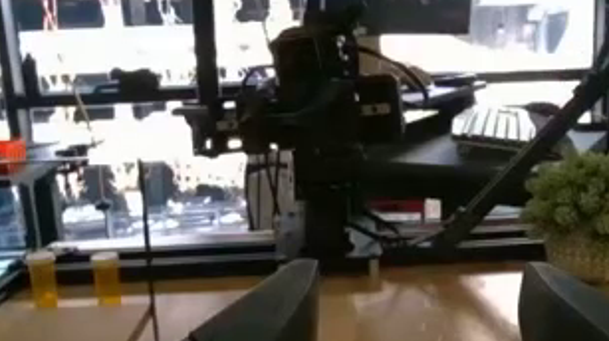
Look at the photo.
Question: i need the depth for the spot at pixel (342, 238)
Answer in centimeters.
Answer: 80.7 cm

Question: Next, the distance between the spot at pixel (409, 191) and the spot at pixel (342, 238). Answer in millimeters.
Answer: 189 mm

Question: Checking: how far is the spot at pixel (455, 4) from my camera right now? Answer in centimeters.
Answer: 149.2 cm

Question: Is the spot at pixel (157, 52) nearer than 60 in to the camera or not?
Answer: no

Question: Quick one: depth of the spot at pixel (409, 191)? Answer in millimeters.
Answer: 951 mm

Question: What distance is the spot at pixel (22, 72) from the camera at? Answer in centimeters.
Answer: 301.5 cm

